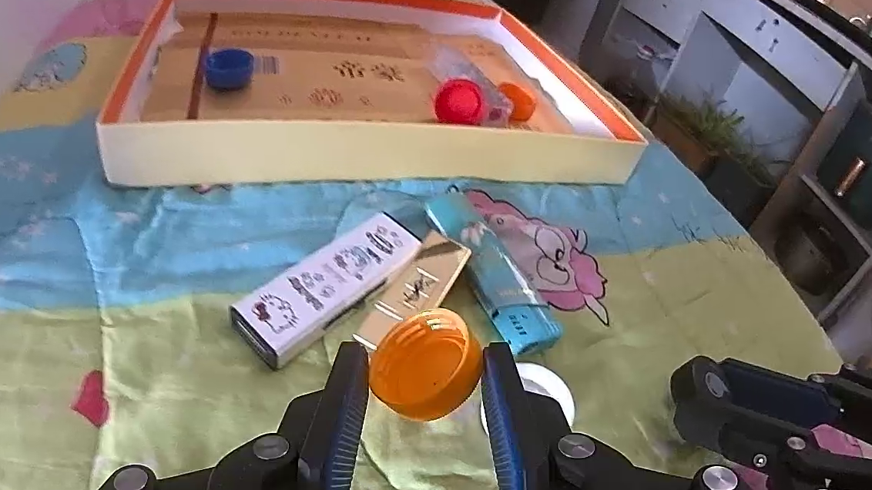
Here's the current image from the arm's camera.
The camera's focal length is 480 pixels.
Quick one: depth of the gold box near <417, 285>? About 168mm.
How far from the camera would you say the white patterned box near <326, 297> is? Around 161mm.
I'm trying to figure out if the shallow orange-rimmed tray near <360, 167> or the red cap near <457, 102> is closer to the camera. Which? The shallow orange-rimmed tray, I think.
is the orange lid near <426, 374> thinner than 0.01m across No.
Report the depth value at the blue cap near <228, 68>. About 257mm from the camera.
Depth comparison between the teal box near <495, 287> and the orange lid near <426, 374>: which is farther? That would be the teal box.
